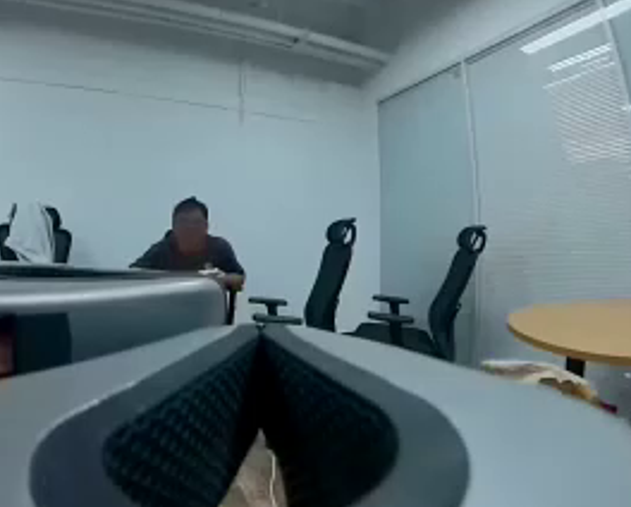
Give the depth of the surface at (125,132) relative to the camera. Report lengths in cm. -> 251.2 cm
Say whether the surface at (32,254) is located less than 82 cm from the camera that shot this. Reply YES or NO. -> NO
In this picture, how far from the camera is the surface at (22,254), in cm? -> 186.8 cm
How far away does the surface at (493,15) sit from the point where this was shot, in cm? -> 208.4 cm
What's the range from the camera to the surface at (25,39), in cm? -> 203.5 cm
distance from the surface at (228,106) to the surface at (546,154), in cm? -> 246.1 cm
